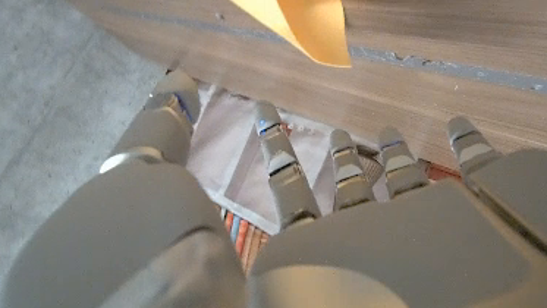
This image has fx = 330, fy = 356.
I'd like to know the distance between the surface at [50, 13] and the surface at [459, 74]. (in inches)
36.6

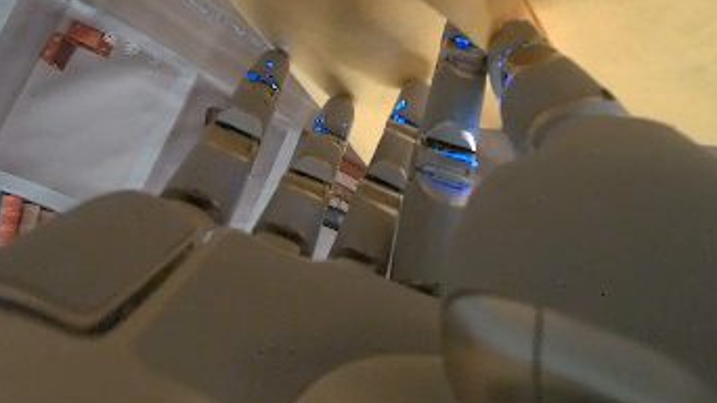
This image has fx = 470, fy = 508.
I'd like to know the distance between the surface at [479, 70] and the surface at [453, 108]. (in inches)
0.5

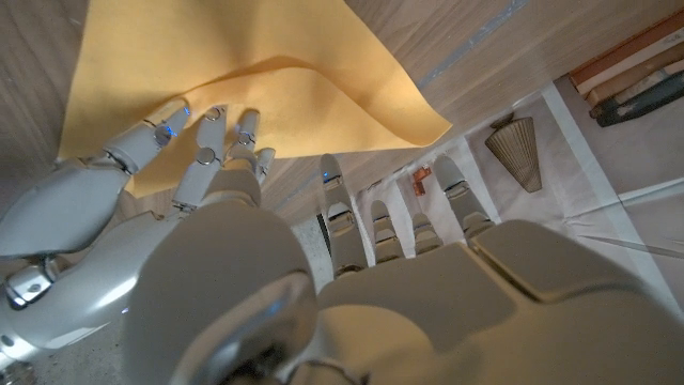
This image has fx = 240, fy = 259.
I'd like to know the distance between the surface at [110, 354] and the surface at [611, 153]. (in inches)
42.1

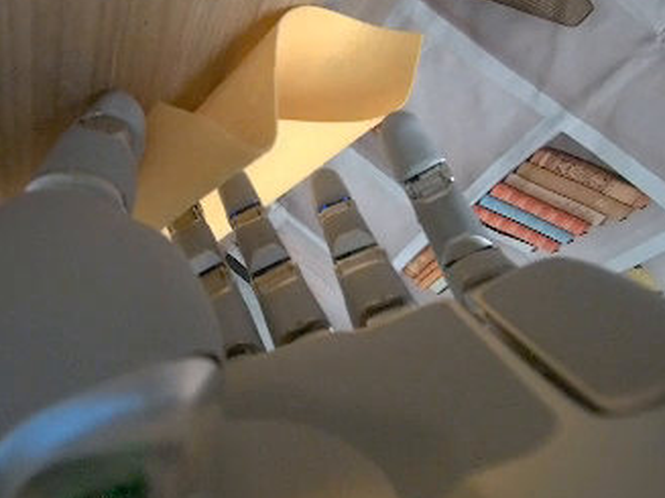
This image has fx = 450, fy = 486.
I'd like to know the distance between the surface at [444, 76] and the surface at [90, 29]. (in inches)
19.8

